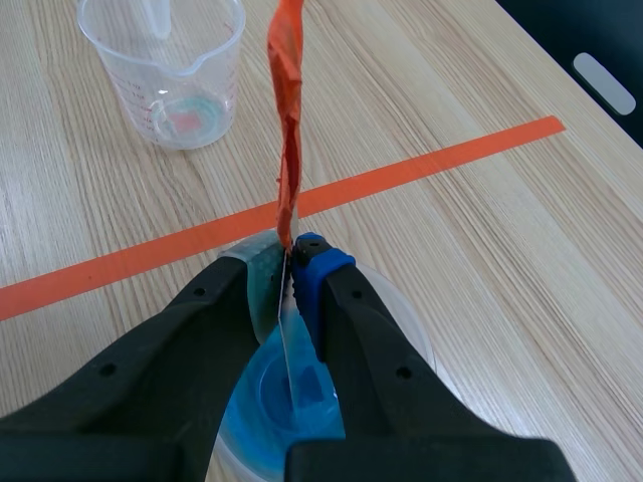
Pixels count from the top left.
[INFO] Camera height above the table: 24.4 cm
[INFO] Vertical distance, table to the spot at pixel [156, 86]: 7.0 cm
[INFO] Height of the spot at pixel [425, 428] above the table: 18.5 cm
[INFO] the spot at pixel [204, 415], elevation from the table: 14.9 cm
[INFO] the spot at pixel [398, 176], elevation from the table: 0.0 cm
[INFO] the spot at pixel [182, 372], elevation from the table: 16.3 cm
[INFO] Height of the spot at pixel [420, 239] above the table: 0.0 cm
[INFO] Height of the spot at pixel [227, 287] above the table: 15.5 cm
